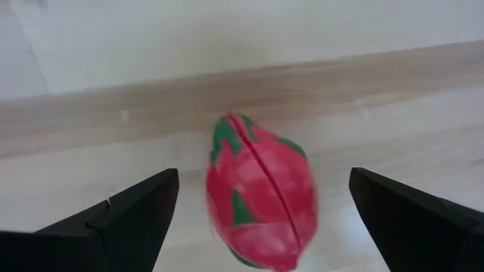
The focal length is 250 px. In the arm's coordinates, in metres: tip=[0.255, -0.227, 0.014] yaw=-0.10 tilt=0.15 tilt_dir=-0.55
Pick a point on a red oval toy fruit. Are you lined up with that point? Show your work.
Red oval toy fruit: pixel (261, 189)
Spot straight below the gripper: (266, 181)
Error right in the picture ≈ -0.007 m
Error up in the picture ≈ 0.012 m, ignoring height (the point only appears below the landing spot because of the viewpoint)
Picture right, in the arm's axes = (cos(yaw), sin(yaw)) = (cos(-0.10), sin(-0.10)) = (0.995, -0.100)
Picture up, in the arm's axes = (-sin(yaw), cos(yaw)) = (0.100, 0.995)
Move = error right × picture right + error up × picture up = -0.007 × (0.995, -0.100) + 0.012 × (0.100, 0.995) = (-0.006, 0.013) m
Goal = tip + move = (0.255, -0.227) + (-0.006, 0.013) = (0.249, -0.214) m
Length of the move = √((-0.006)² + 0.013²) = 0.014 m
Lined up (within 0.02 m)? 0.014 < 0.02, so yes
